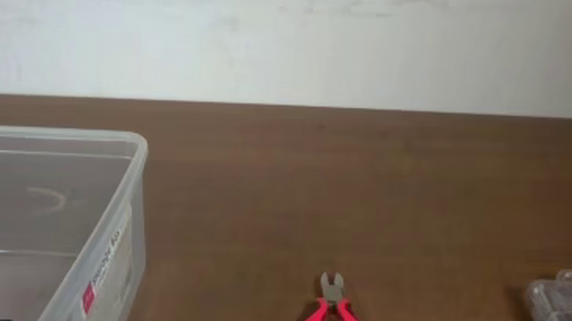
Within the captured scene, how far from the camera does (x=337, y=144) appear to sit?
0.541 meters

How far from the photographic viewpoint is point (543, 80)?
621mm

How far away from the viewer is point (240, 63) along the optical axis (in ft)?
2.024

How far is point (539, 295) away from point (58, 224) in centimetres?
33.7

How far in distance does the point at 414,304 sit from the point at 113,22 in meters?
0.464

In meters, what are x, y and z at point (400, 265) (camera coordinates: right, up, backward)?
(0.084, -0.077, -0.377)

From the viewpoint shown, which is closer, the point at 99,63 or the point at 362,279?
the point at 362,279

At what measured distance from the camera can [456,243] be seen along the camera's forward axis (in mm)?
402

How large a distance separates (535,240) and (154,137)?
377mm

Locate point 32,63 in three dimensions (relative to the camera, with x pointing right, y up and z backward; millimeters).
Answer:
(-315, 121, -619)

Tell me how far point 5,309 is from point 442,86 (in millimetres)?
517

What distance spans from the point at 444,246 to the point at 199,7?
0.381 meters

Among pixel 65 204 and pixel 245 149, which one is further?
pixel 245 149

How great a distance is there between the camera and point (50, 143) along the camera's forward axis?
0.324m

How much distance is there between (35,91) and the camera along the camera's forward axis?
2.084ft

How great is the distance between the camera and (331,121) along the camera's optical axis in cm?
59.2

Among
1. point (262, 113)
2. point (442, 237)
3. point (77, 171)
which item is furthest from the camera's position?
point (262, 113)

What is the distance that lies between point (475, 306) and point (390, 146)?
0.232 m

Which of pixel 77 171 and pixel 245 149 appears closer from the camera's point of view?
pixel 77 171

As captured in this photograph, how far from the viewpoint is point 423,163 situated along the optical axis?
512 millimetres

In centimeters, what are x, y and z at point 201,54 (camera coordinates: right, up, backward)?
(-10.3, 12.9, -61.2)

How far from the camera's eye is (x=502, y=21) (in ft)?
1.933

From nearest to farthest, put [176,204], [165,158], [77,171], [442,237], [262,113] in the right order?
[77,171], [442,237], [176,204], [165,158], [262,113]
